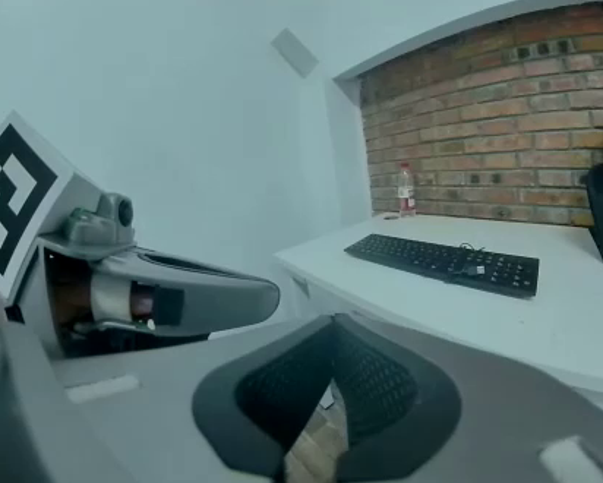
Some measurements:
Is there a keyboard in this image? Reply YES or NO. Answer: YES.
